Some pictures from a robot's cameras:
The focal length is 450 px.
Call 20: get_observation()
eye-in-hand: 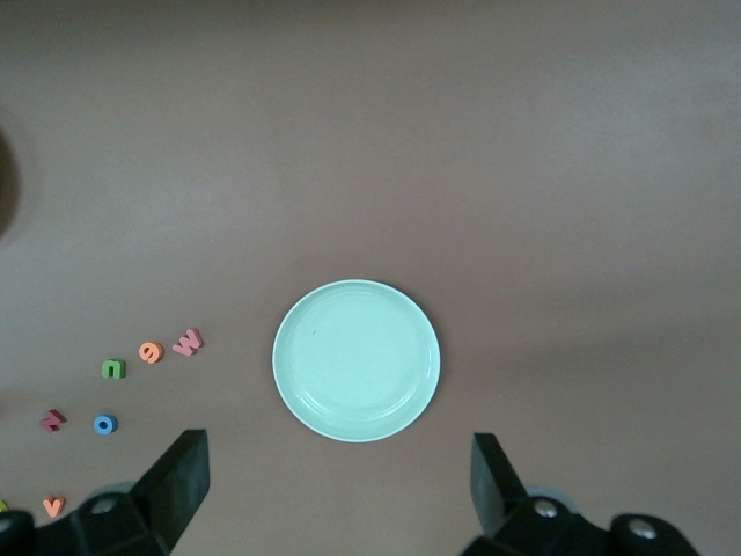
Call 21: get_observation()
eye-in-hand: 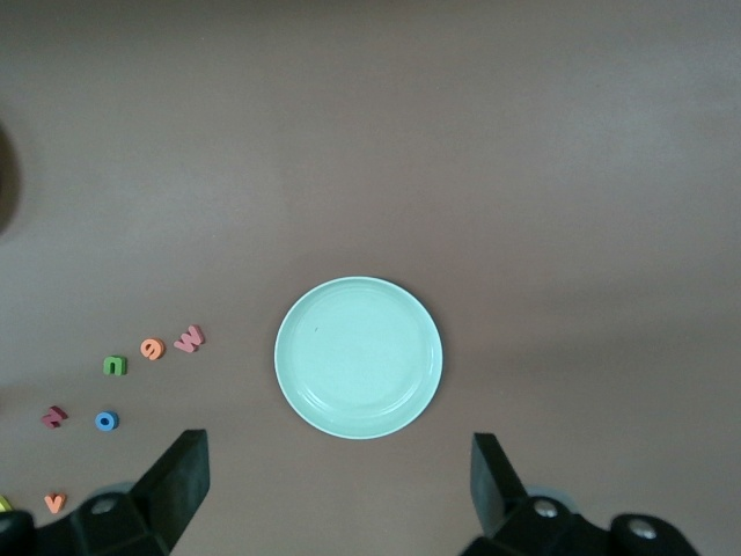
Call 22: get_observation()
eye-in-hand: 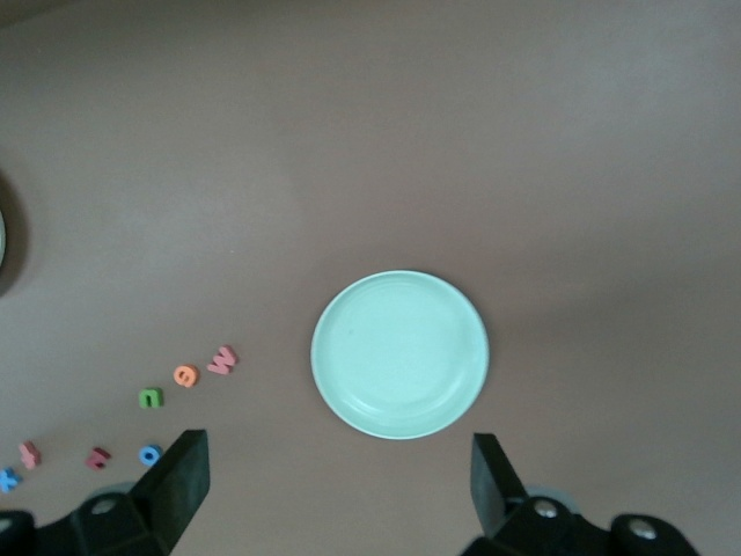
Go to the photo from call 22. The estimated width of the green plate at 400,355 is 8.0 inches.
